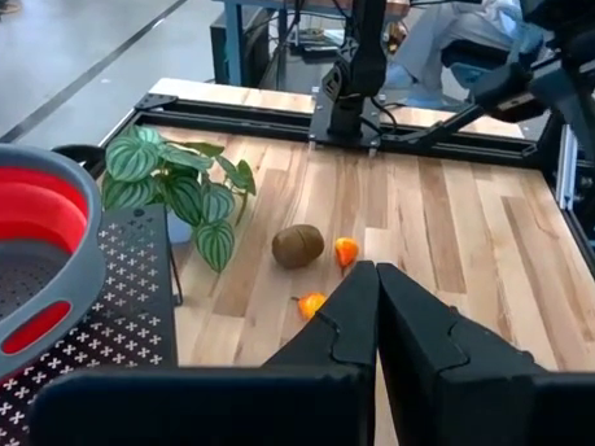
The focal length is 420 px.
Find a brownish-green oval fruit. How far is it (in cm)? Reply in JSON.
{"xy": [300, 240], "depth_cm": 51.7}
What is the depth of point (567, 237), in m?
0.63
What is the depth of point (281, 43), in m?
2.57
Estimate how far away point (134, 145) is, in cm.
45.8
